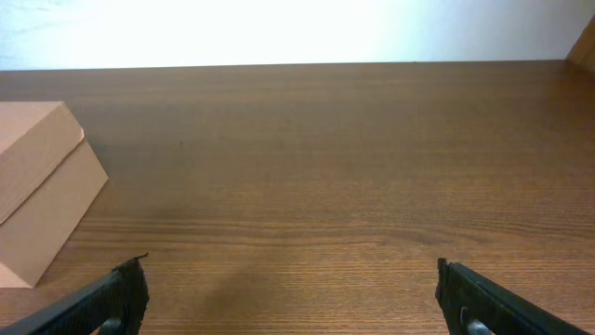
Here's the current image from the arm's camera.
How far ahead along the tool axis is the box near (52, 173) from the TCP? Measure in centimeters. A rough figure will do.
16
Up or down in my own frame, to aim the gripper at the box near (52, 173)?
down
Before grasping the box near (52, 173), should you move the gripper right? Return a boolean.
False
